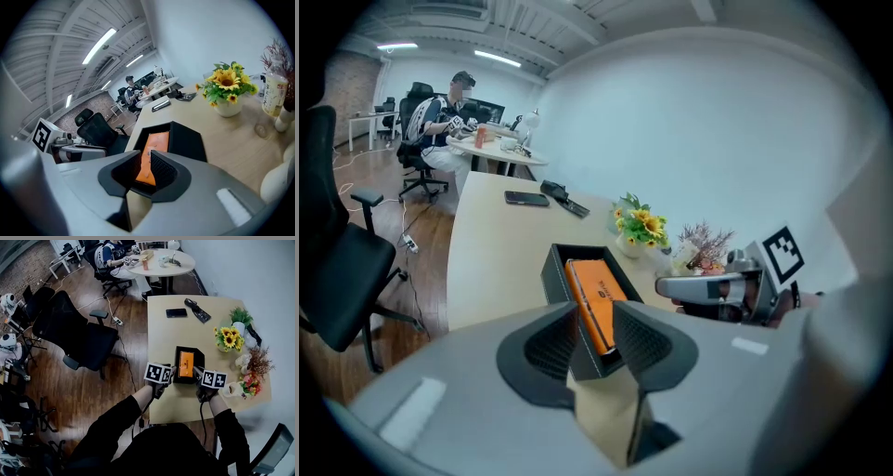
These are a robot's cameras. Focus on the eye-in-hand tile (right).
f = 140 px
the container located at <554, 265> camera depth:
215 millimeters
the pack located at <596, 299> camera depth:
201 millimeters
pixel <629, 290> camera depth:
238 millimeters
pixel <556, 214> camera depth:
505 millimeters
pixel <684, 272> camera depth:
498 millimeters
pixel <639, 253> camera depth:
508 millimeters
